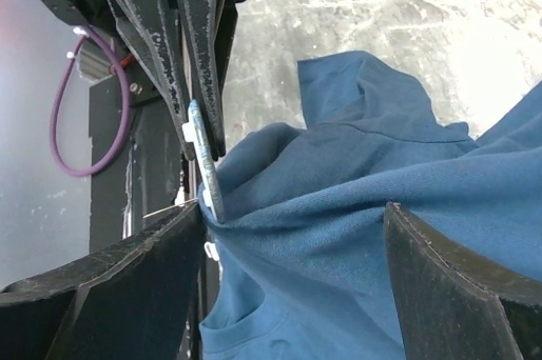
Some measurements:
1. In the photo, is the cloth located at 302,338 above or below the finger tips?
below
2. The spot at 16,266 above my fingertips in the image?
no
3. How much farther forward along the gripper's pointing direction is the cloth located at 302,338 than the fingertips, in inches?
0.6in
